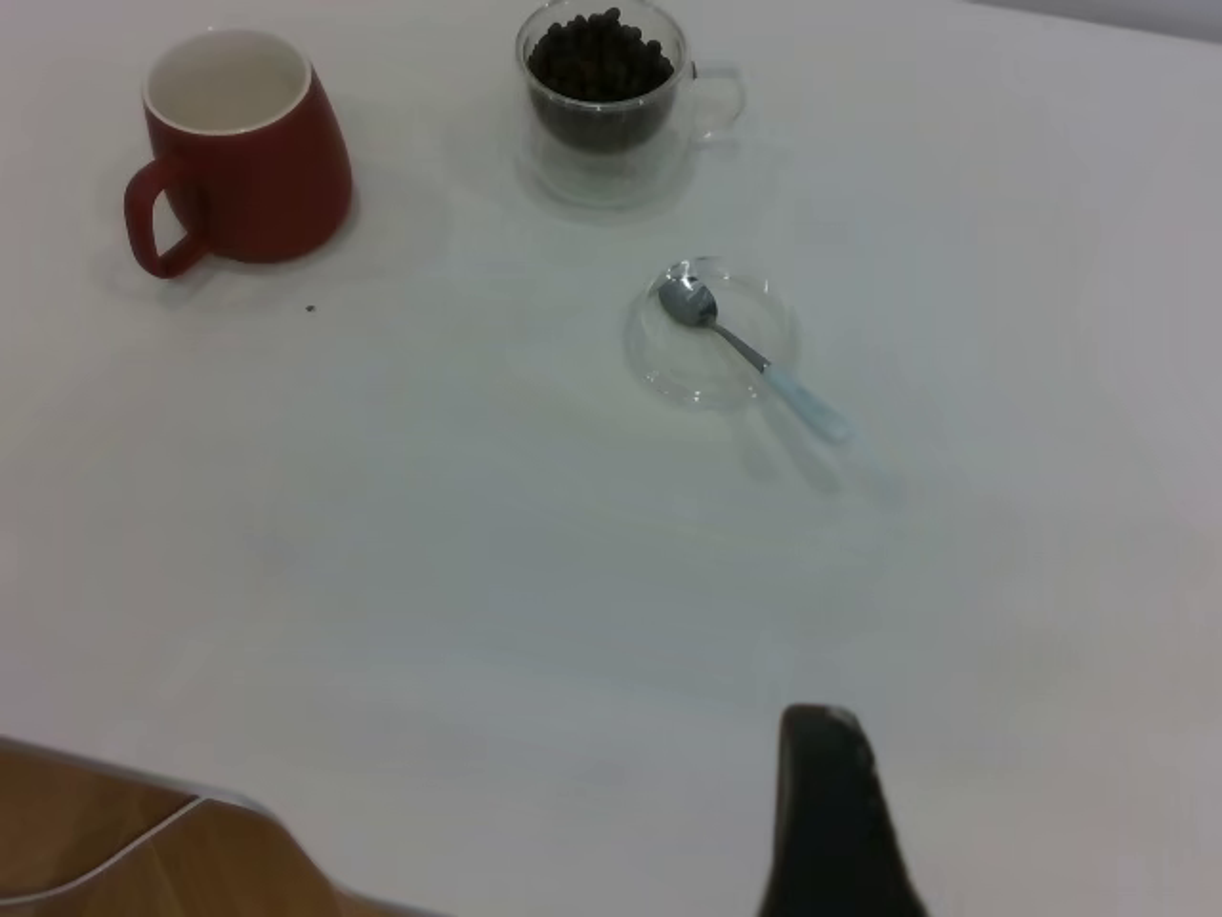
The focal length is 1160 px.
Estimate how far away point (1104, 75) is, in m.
0.68
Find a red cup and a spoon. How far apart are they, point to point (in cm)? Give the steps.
Red cup: pixel (252, 170), depth ≈ 54.5 cm
Spoon: pixel (690, 304), depth ≈ 58.6 cm
Gap in the image plane ≈ 21.5 cm
Depth gap = 58.6 - 54.5 = 4.1 cm
Straight-line distance = √(gap in the image plane² + depth gap²) = √(21.5² + 4.1²) = 21.9 cm
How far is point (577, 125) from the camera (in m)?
0.58
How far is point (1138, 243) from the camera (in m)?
0.61
